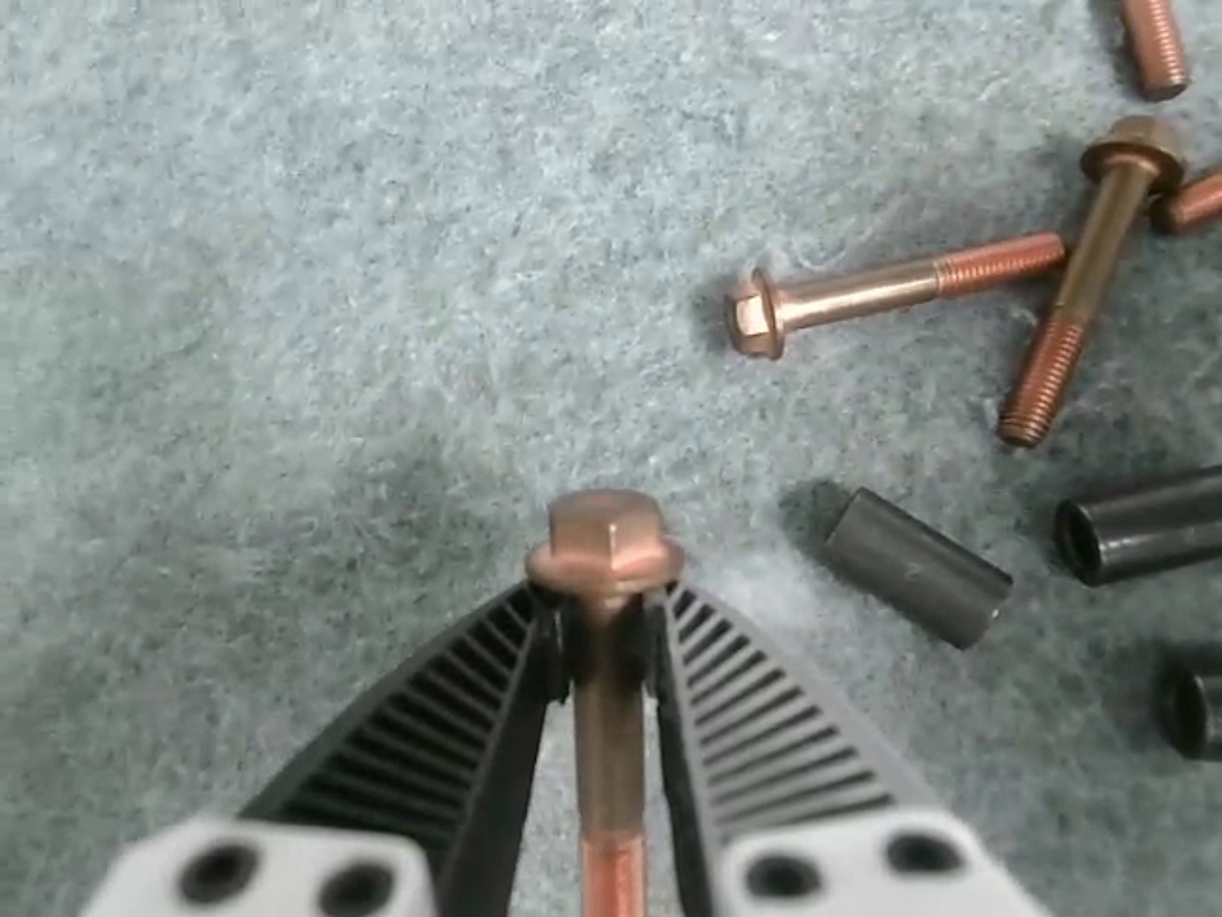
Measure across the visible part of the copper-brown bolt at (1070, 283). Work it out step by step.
True size ≈ 7.4 cm
Edges: (998, 420), (1157, 121)
Apparent size = √((1157 - 998)² + (420 - 121)²) = 339 px
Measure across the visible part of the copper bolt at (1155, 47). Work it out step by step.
True size ≈ 1.1 cm
Edges: (1135, 53), (1181, 40)
Apparent size = √((1181 - 1135)² + (53 - 40)²) = 48 px
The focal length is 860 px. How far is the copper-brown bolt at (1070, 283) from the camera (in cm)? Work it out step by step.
Depth = focal length × true size / apparent size = 860 × 7.4 / 339 = 18.8 cm
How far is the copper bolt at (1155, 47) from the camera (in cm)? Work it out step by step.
Depth = focal length × true size / apparent size = 860 × 1.1 / 48 = 19.7 cm
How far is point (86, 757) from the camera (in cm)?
19.4
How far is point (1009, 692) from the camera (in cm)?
17.3
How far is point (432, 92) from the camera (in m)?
0.228
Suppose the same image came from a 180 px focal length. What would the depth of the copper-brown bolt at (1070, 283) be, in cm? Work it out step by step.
Depth = focal length × true size / apparent size = 180 × 7.4 / 339 = 3.9 cm
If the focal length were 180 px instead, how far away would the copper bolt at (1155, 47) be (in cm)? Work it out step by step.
Depth = focal length × true size / apparent size = 180 × 1.1 / 48 = 4.1 cm
